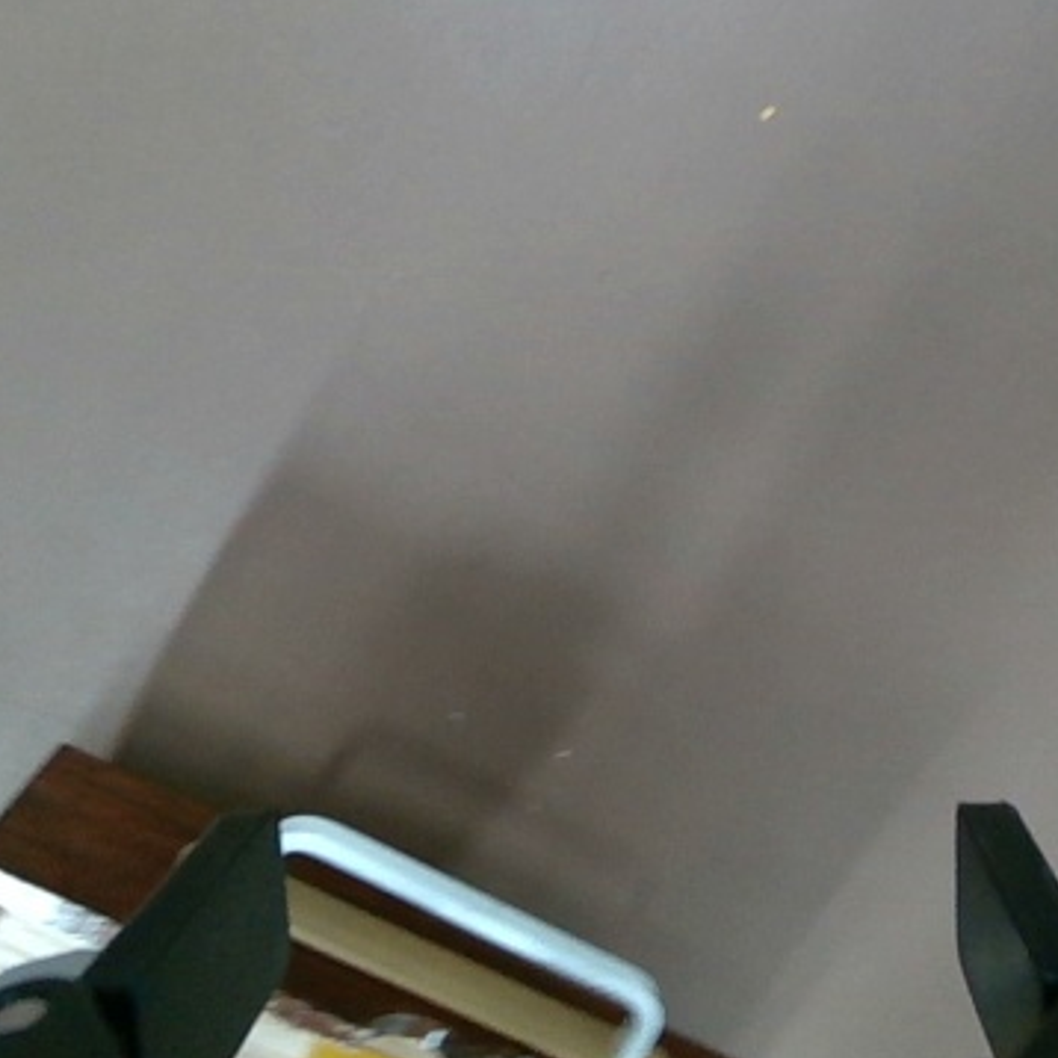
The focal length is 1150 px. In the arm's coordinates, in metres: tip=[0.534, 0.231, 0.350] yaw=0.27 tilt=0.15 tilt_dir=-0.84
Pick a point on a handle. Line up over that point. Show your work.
Handle: at (465, 917)
Going straight down, the gripper lands at: (607, 347)
Error right in the picture ≈ -0.059 m
Error up in the picture ≈ -0.182 m
Picture right, in the arm's axes = (cos(yaw), sin(yaw)) = (cos(0.27), sin(0.27)) = (0.964, 0.267)
Picture up, in the arm's axes = (-sin(yaw), cos(yaw)) = (-0.267, 0.964)
Move = error right × picture right + error up × picture up = -0.059 × (0.964, 0.267) + (-0.182) × (-0.267, 0.964) = (-0.008, -0.191) m
Target = tip + move = (0.534, 0.231) + (-0.008, -0.191) = (0.526, 0.040) m
Length of the move = √((-0.008)² + (-0.191)²) = 0.191 m
Already lined up (within 0.02 m)? 0.191 ≥ 0.02, so no
